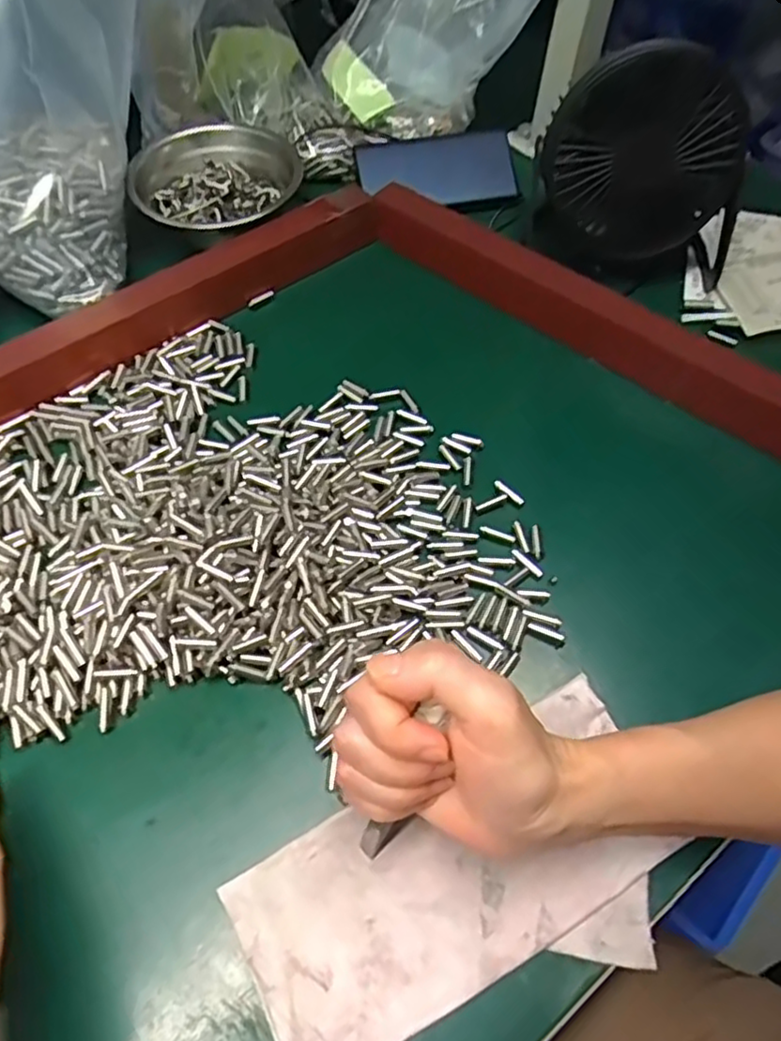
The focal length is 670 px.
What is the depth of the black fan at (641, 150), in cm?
46.7
